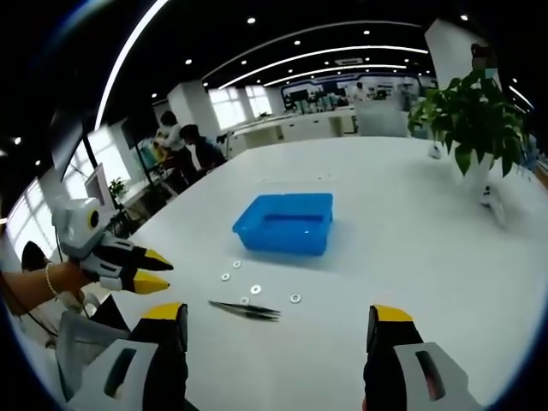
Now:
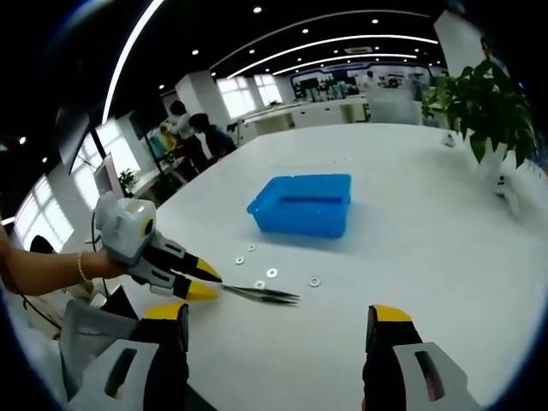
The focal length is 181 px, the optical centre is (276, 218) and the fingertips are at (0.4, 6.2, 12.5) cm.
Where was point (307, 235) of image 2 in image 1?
[290, 252]
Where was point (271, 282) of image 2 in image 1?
[254, 299]
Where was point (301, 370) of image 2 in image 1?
[285, 380]
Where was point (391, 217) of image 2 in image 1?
[373, 232]
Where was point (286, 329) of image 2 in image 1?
[269, 342]
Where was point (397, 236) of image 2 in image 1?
[378, 252]
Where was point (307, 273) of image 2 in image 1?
[289, 290]
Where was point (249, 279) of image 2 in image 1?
[234, 295]
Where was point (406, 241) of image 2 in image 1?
[387, 256]
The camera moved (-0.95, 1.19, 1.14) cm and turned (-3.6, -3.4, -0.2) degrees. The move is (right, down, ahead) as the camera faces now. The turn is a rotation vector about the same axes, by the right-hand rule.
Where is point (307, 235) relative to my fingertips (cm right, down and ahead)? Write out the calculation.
In image 1: (290, 252)
Lens distortion: small
Corrected for the turn = (290, 252) rotated by (3.6, 3.4, 0.2) degrees = (301, 241)
Shift in x = 301 - 307 = -6 px, too small to triangulate
Depth by eye ~ 29.4 cm
Right of the camera ~ 5.2 cm
Down from the camera ~ 2.8 cm
Offset = (right, down, depth) - fingertips = (5.2, 2.8, 29.4) - (0.4, 6.2, 12.5) = (4.8, -3.4, 16.9) cm
Between the fingers? no
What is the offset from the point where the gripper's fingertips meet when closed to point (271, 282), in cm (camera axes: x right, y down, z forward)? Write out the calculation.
In image 1: (254, 299)
Lens distortion: small
Corrected for the turn = (254, 299) rotated by (3.6, 3.4, 0.2) degrees = (265, 285)
Shift in x = 265 - 271 = -6 px, too small to triangulate
Depth by eye ~ 24.4 cm
Right of the camera ~ -0.8 cm
Down from the camera ~ 9.1 cm
Offset = (right, down, depth) - fingertips = (-0.8, 9.1, 24.4) - (0.4, 6.2, 12.5) = (-1.2, 2.9, 11.9) cm
Between the fingers? no
